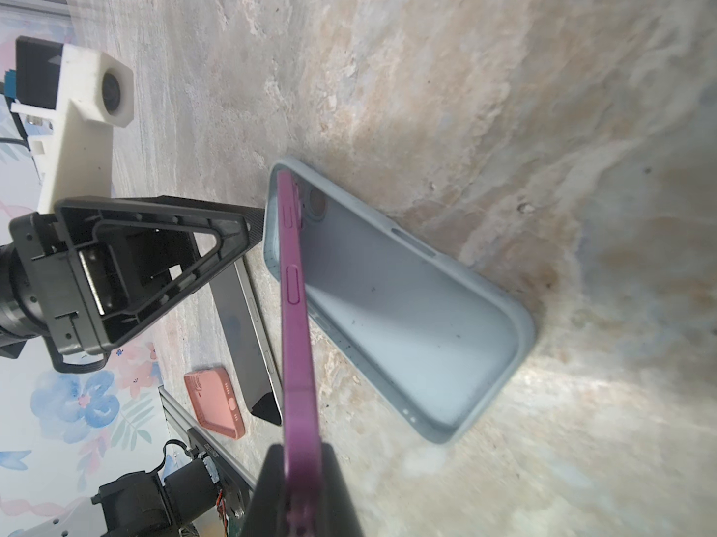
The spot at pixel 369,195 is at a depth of 0.16 m.
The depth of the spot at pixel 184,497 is 0.38 m.
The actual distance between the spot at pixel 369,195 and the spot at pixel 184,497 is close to 0.44 m.
